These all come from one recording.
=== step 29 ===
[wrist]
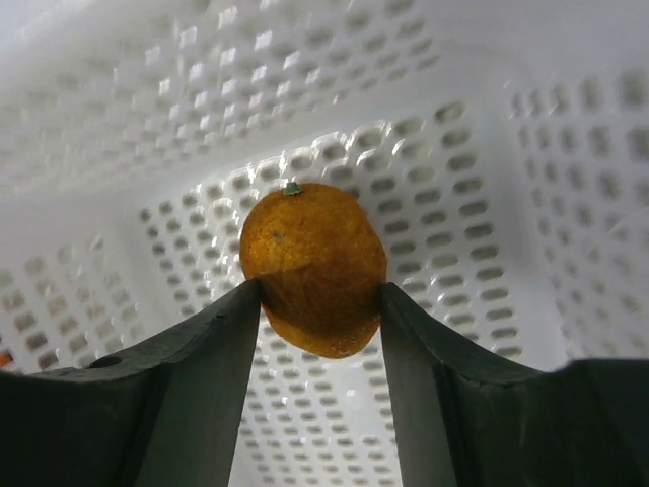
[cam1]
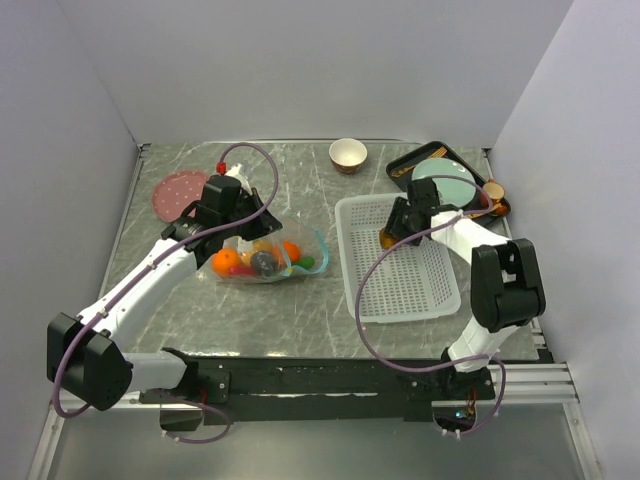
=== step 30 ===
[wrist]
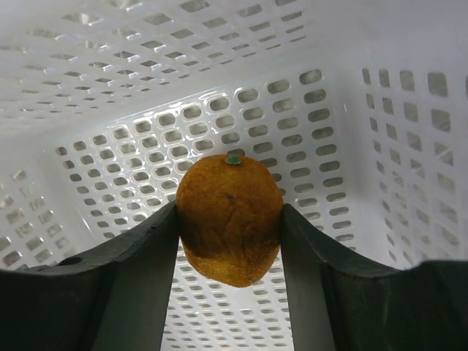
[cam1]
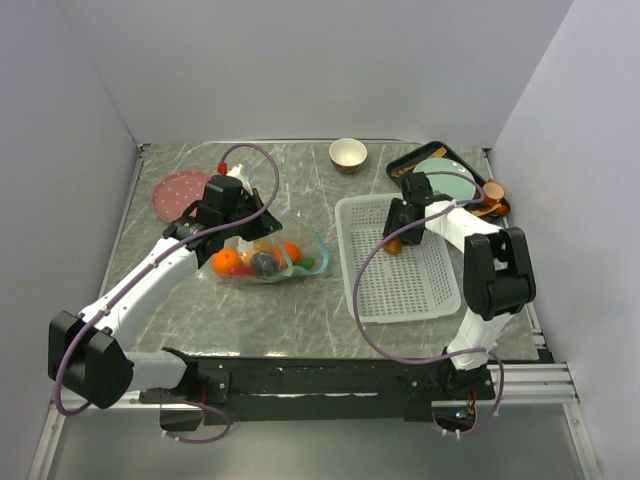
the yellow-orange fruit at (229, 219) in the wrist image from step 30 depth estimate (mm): 124
